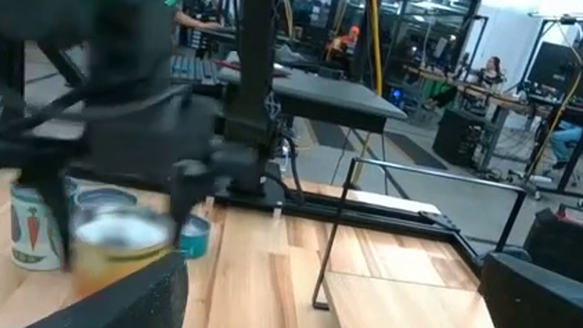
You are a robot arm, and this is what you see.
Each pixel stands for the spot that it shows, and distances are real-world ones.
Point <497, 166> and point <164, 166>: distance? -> The distance is about 472.4 centimeters.
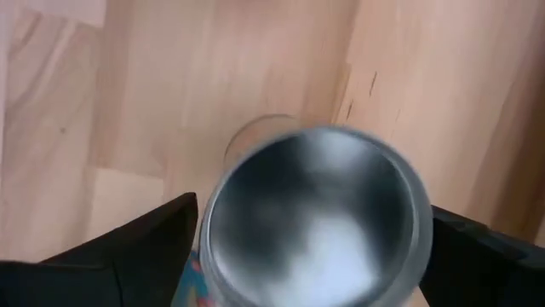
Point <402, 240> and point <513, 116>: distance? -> The distance is about 17.4 centimeters.
